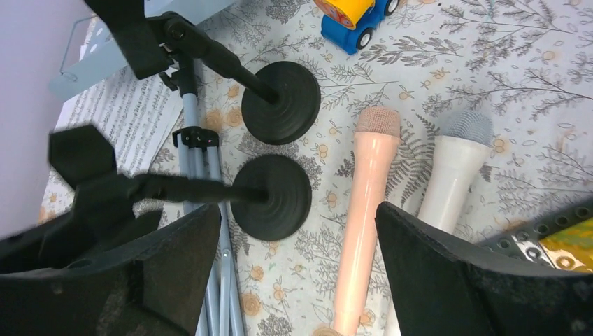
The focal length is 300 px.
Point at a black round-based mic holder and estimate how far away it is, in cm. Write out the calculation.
Position in the image: (270, 220)
Edge pixels: (271, 155), (271, 240)
Apparent size = 240 - 155 = 85 px
Actual size ≈ 10.4 cm
Distance from the camera = focal length · actual size / apparent size = 300 · 10.4 / 85 = 36.7 cm
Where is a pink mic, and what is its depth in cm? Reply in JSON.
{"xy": [377, 139], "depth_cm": 29.4}
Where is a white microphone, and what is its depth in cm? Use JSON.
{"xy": [462, 146], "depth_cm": 26.2}
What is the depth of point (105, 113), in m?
0.54
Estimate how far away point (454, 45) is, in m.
0.32
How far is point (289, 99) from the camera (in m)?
0.37
